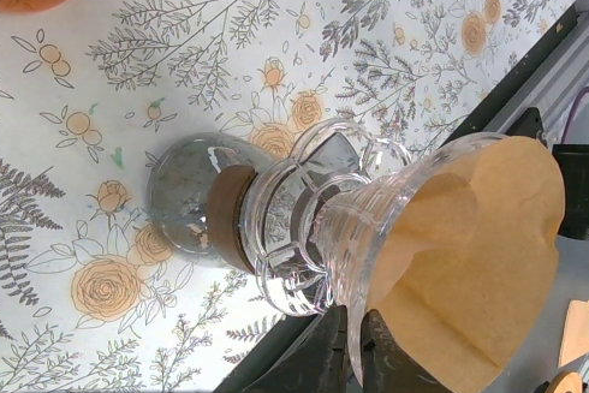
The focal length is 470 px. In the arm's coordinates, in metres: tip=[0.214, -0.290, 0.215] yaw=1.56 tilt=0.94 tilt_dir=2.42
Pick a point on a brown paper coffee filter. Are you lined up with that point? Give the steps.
Brown paper coffee filter: pixel (465, 272)
Where the gripper would land if lowered straight down: (143, 234)
Error right in the picture: about 0.044 m
Error up in the picture: about 0.009 m (measured in the arm's xy plane; from this camera angle, the point appears below the landing spot)
Picture right, in the arm's axes = (cos(yaw), sin(yaw)) = (cos(1.56), sin(1.56)) = (0.011, 1.000)
Picture up, in the arm's axes = (-sin(yaw), cos(yaw)) = (-1.000, 0.011)
Move = error right * picture right + error up * picture up = 0.044 * (0.011, 1.000) + 0.009 * (-1.000, 0.011) = (-0.009, 0.044) m
Goal = tip + move = (0.214, -0.290) + (-0.009, 0.044) = (0.205, -0.246) m
Distance to move = sqrt((-0.009)^2 + 0.044^2) = 0.045 m
Lined up (within 0.02 m)? 0.045 >= 0.02, so no
